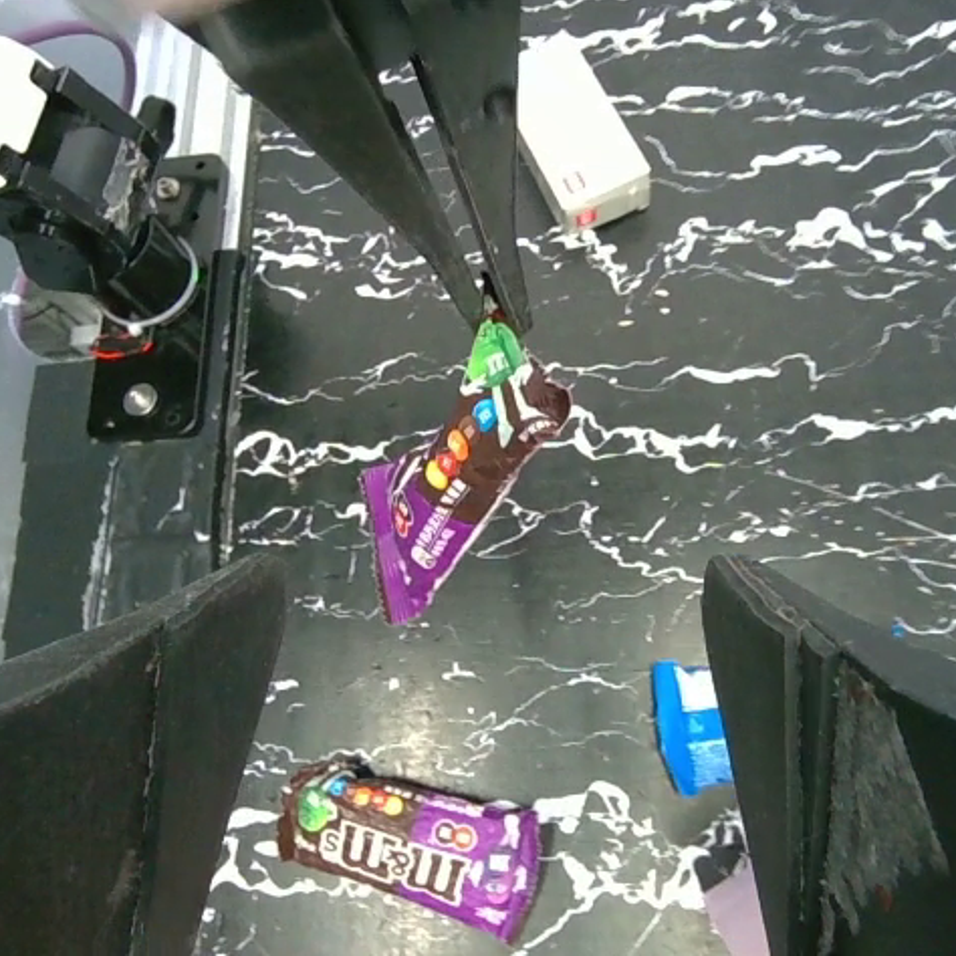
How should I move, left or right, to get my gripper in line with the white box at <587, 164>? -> right
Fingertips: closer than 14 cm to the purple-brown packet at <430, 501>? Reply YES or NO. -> YES
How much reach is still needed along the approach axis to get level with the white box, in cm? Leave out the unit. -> 34.7
